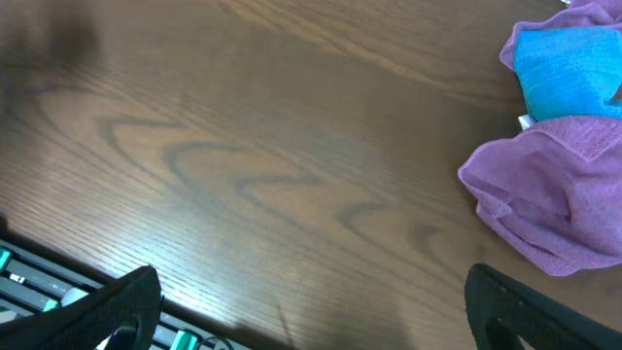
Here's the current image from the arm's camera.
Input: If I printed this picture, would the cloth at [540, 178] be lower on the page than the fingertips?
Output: no
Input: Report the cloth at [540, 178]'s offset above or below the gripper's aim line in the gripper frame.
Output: 3.5in down
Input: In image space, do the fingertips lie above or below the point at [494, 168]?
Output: below
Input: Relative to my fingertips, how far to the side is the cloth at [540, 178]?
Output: 10.9in to the right
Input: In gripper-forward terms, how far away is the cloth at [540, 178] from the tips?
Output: about 10.5in
